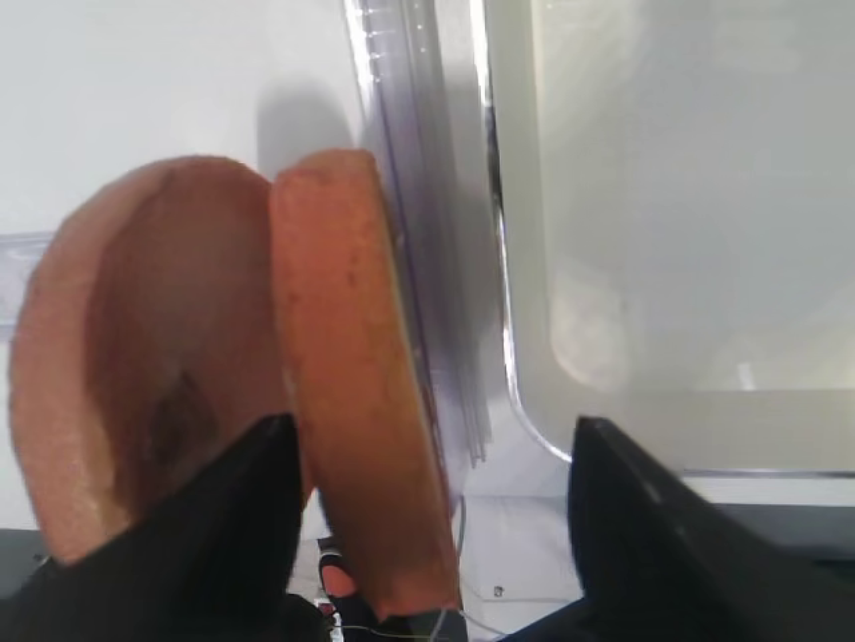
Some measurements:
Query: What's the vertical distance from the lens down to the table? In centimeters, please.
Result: 16.2
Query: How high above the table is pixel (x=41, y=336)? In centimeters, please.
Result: 8.9
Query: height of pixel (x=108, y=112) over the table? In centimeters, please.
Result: 0.0
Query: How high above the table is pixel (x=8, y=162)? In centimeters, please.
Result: 0.0
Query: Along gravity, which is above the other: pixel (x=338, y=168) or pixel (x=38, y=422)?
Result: pixel (x=38, y=422)
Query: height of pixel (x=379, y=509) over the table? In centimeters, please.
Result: 9.5
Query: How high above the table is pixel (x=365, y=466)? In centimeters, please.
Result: 9.4
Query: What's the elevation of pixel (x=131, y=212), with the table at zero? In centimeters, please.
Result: 6.7
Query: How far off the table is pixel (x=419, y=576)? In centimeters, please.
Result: 9.2
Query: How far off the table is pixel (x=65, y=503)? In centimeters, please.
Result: 10.0
